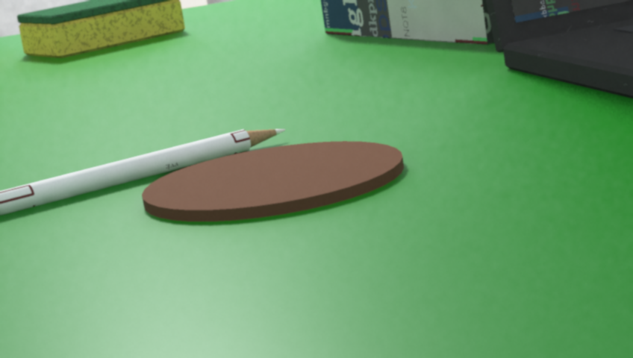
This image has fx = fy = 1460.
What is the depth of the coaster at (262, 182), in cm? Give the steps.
Actual span ≈ 9.1 cm
Endpoints: (142, 200), (403, 162)
Apparent span = √((403 − 142)² + (200 − 162)²) = 264 px
Distance = focal length × actual span ÷ apparent span = 1460 × 9.1 ÷ 264 = 50.3 cm
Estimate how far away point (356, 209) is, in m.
0.47
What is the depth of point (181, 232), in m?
0.47
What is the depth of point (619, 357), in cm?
31.0
